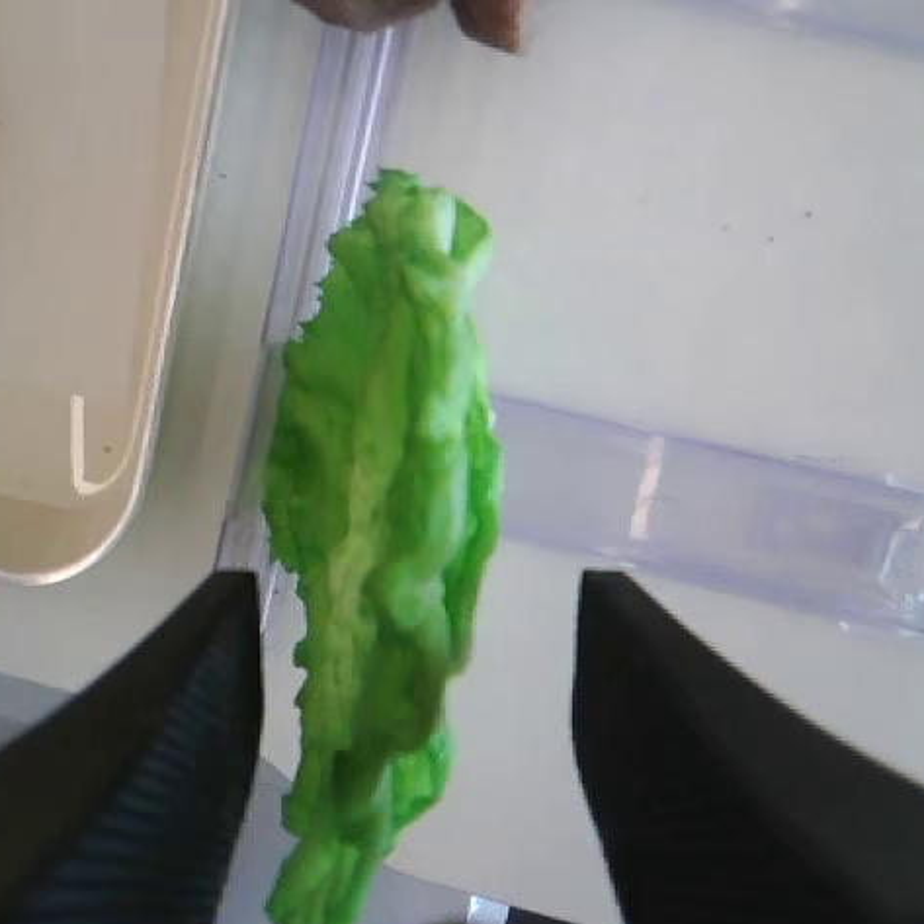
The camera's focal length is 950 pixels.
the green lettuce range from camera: 0.12m.
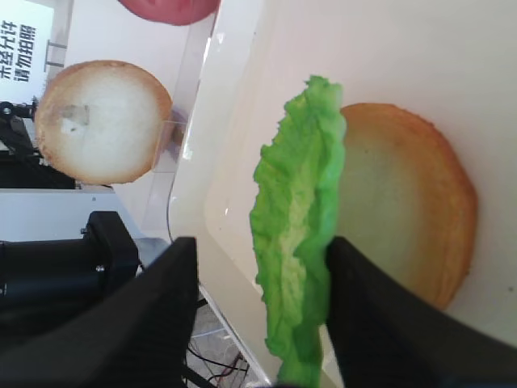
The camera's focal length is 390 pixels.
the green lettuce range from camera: 0.12m.
